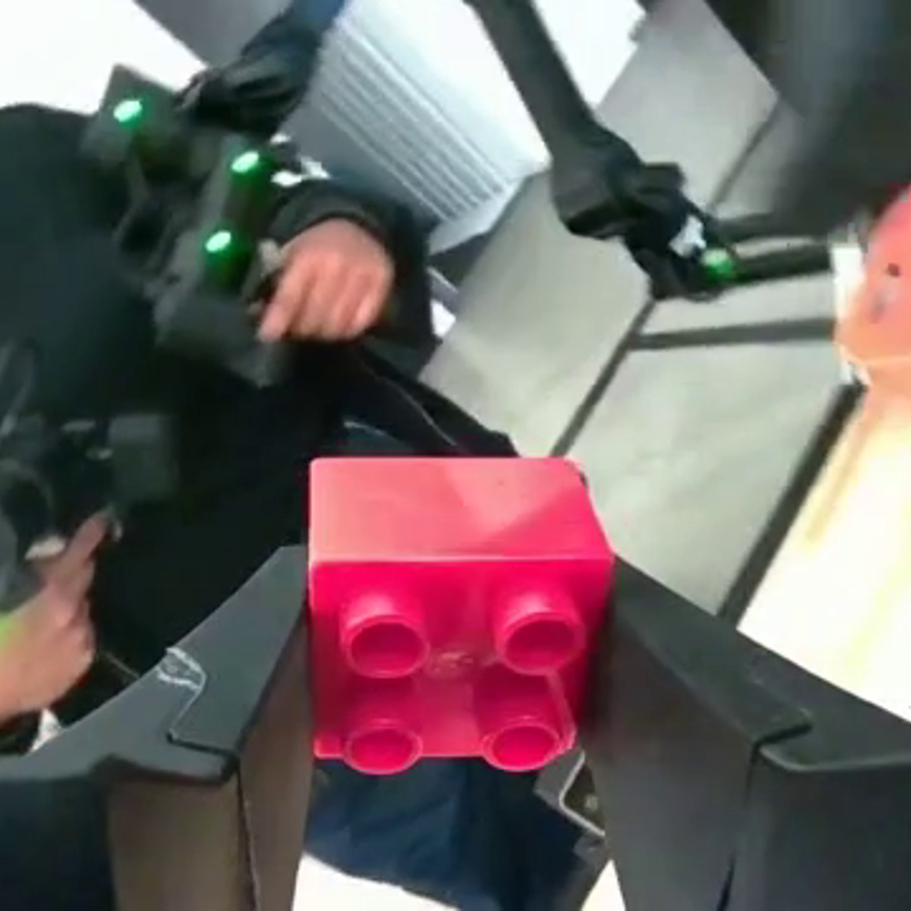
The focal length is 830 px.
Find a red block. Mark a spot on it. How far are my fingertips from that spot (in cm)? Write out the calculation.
Where the fingertips would meet: pixel (459, 589), depth ≈ 10.9 cm
Red block: pixel (459, 542), depth ≈ 8.7 cm
Ahead = object depth - fingertip depth = 8.7 - 10.9 = -2.2 cm
Right of the fingertips ≈ -0.2 cm
Down from the fingertips ≈ -0.9 cm
Total distance = √(ahead² + right² + down²) = √((-2.2)² + (-0.2)² + (-0.9)²) = 2.4 cm
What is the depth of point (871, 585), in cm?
44.7
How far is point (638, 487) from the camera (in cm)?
205.8
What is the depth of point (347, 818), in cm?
73.7
